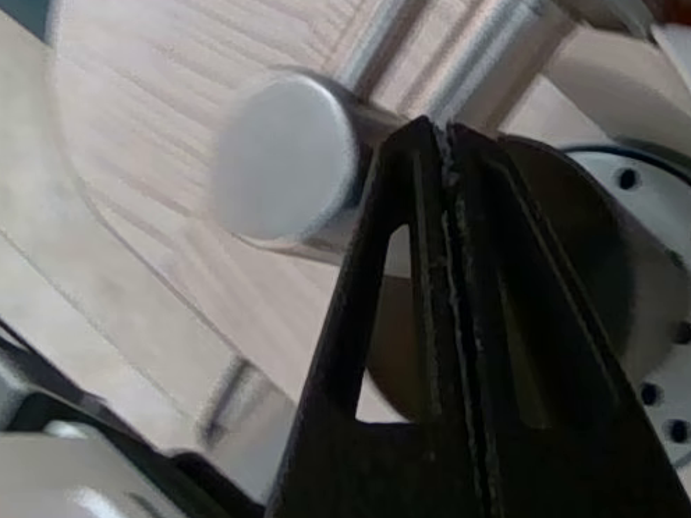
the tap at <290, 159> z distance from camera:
12 centimetres.
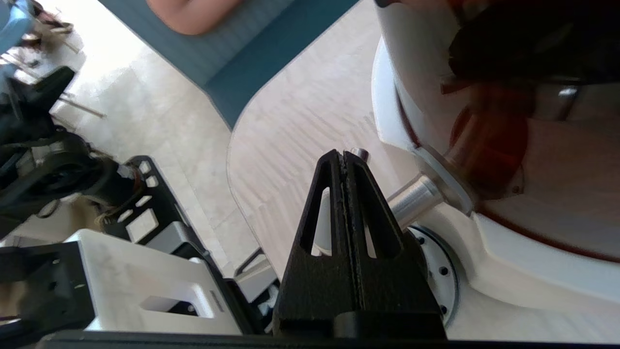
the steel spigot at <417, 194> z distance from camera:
14 centimetres.
